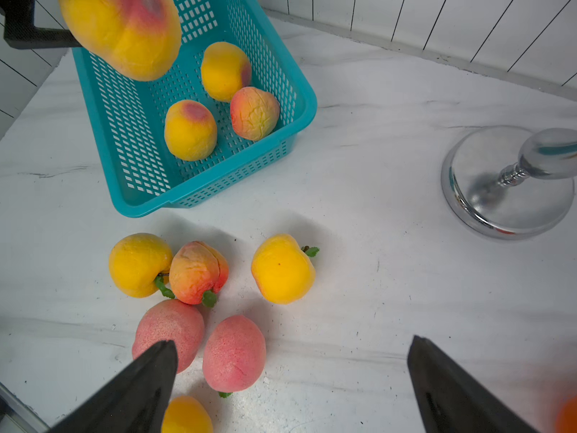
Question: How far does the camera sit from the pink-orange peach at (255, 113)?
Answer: roughly 333 millimetres

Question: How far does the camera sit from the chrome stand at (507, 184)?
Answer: roughly 309 millimetres

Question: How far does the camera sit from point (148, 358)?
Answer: roughly 83 millimetres

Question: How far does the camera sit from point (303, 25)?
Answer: roughly 472 millimetres

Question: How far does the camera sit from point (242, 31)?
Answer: roughly 392 millimetres

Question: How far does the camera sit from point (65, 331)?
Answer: roughly 355 millimetres

